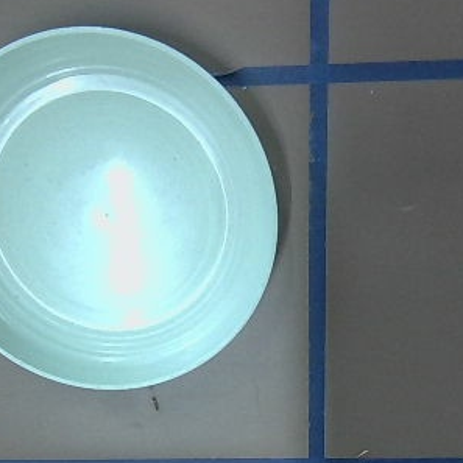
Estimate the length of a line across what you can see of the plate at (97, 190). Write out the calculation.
Actual size ≈ 19.5 cm
Edges: (98, 28), (98, 387)
Size in the image = 387 − 28 = 359 px
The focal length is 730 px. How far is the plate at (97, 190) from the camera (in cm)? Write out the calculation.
Depth = focal length × actual size ÷ size in the image = 730 × 19.5 ÷ 359 = 39.7 cm
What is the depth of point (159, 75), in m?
0.379
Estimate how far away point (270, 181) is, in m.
0.386
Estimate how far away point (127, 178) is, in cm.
40.7
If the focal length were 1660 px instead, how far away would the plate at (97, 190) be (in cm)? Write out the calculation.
Depth = focal length × actual size ÷ size in the image = 1660 × 19.5 ÷ 359 = 90.2 cm
